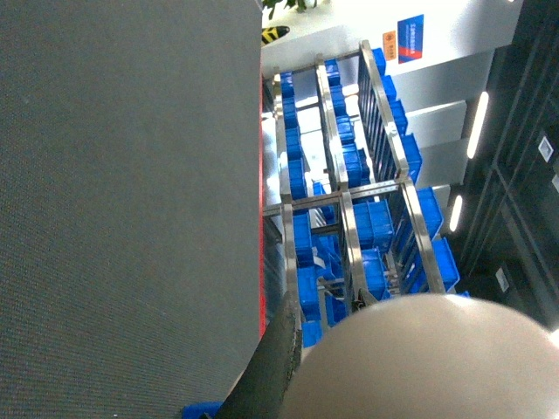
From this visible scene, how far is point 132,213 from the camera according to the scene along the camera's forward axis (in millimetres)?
316

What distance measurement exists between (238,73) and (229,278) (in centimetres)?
48.4

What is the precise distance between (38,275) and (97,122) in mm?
141

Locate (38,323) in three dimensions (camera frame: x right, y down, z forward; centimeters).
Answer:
(-15.1, 6.5, 20.8)

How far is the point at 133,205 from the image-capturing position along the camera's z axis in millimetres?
318

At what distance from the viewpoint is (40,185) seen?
0.228 meters

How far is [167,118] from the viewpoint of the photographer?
1.371ft

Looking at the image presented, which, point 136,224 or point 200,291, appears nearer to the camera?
point 136,224

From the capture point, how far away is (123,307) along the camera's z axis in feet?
0.914

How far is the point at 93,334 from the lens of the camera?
246mm

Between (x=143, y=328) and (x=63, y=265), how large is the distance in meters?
0.094

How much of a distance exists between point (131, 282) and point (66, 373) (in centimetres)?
8.7

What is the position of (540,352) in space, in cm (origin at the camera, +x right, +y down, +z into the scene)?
(4.9, 2.6, 6.7)

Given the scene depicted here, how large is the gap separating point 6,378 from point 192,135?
13.95 inches

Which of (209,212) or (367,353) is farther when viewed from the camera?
(209,212)

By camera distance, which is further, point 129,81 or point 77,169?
point 129,81

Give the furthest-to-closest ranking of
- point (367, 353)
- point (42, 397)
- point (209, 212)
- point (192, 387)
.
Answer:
point (209, 212) > point (192, 387) > point (42, 397) > point (367, 353)

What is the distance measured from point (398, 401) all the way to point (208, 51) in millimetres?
654

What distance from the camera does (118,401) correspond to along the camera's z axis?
0.253m

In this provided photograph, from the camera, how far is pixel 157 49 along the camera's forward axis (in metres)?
0.428

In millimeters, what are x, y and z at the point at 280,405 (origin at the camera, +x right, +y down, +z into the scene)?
(-2, 39, 72)

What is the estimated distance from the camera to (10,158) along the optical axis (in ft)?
0.690

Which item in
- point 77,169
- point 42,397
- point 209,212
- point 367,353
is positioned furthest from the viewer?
point 209,212
